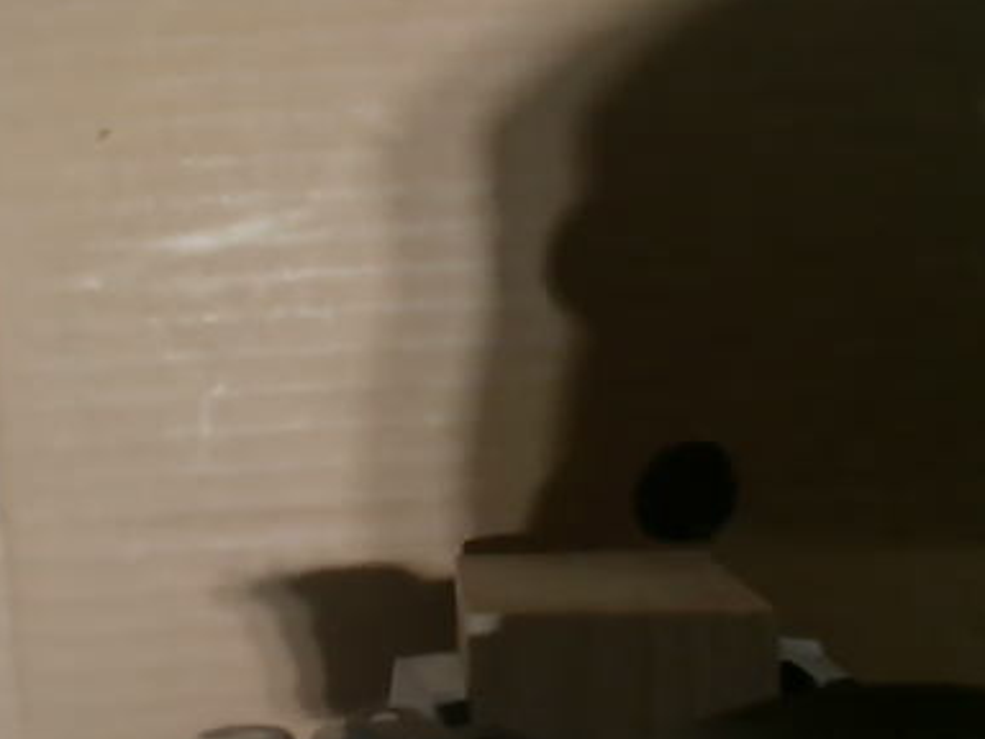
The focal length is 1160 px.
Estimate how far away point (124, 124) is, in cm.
23.6
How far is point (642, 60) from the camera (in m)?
0.237
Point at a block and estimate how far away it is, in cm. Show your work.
Position in the image: (619, 640)
Edges: (469, 661), (777, 656)
Span in pixels = √((777 - 469)² + (661 - 656)²) = 308 px
Actual span ≈ 4.1 cm
Depth = focal length · actual span / span in pixels = 1160 · 4.1 / 308 = 15.4 cm
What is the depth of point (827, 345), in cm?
24.4
